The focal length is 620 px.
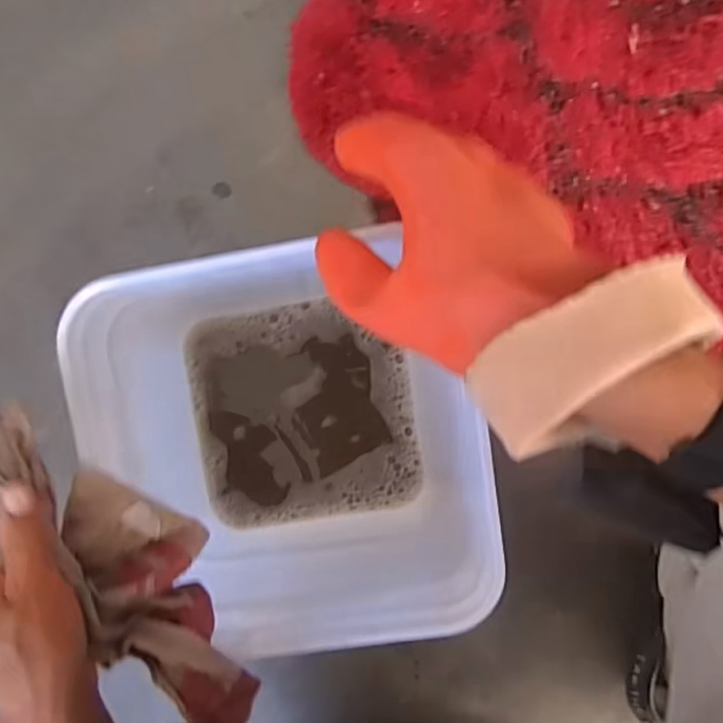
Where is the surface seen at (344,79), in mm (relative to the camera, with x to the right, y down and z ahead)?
(-21, -256, 606)

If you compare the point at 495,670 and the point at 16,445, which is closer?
the point at 16,445

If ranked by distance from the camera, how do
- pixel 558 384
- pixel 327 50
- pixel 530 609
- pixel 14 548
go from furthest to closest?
1. pixel 530 609
2. pixel 327 50
3. pixel 14 548
4. pixel 558 384

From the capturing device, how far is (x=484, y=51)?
24.27 inches

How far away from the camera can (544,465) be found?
681 millimetres

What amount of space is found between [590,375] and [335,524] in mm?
376

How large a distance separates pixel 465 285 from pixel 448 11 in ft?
1.438

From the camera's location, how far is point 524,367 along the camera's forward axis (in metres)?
0.255

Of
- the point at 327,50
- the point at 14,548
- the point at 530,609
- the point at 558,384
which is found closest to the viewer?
the point at 558,384

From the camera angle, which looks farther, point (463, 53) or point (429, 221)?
point (463, 53)

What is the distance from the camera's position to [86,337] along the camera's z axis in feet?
1.233

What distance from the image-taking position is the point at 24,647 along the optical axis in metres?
0.270

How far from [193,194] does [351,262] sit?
13.54 inches

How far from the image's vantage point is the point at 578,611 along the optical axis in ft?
2.204

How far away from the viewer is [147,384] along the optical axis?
48.2 centimetres

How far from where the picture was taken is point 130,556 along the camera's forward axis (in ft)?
1.175

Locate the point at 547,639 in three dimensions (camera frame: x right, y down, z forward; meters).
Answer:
(0.197, 0.303, 0.671)

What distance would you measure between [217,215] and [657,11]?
0.435m

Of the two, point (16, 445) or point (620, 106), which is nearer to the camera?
point (16, 445)

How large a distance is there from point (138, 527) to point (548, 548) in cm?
47.8

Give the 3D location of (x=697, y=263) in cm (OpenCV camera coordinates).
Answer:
(30.5, -8.5, 63.1)

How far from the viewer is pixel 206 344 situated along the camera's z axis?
591mm

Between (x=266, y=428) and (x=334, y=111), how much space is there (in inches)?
11.89
